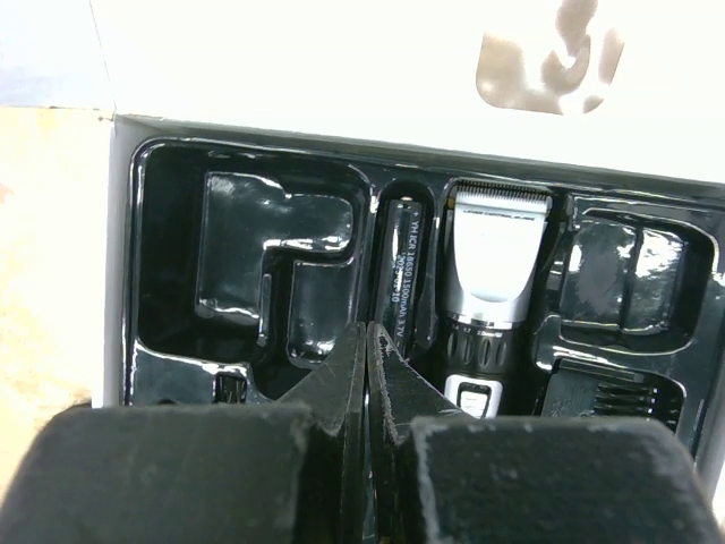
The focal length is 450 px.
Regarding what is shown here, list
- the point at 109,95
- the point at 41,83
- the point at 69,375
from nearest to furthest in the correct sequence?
the point at 41,83 → the point at 109,95 → the point at 69,375

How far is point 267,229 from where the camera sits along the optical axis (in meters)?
0.233

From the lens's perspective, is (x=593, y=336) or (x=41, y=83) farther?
(x=593, y=336)

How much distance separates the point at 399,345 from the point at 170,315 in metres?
0.117

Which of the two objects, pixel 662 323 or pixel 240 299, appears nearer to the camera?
pixel 662 323

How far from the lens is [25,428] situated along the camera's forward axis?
0.285m

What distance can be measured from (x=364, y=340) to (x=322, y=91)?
95mm

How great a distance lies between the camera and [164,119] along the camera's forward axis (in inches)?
7.05

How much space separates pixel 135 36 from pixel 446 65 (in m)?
0.113

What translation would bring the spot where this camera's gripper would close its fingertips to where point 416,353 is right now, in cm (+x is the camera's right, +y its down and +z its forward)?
(2.1, 1.5, 4.9)

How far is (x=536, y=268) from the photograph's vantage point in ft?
0.625

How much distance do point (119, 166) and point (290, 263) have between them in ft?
0.286

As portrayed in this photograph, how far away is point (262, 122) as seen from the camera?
17.2 cm

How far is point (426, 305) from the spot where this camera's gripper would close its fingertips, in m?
0.050

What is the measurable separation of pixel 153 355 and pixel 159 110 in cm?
10.8

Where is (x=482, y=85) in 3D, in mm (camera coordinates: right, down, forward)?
(38, -67, 154)

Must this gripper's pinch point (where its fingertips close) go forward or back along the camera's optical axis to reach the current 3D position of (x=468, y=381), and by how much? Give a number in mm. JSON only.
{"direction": "forward", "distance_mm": 42}

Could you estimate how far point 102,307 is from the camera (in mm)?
196

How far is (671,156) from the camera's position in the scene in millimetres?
155

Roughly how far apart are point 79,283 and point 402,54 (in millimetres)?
231

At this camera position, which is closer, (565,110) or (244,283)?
(565,110)

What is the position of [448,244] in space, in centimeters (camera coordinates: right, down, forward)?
(3.3, -1.5, 19.4)

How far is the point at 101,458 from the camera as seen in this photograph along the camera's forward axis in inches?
1.24

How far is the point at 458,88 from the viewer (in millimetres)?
155

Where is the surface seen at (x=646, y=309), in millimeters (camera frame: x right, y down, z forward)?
(117, 13, 189)

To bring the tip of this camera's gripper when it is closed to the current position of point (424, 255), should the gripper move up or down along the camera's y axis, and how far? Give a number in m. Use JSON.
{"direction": "up", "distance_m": 0.028}

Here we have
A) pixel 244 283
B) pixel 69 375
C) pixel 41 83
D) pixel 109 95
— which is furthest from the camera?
pixel 69 375
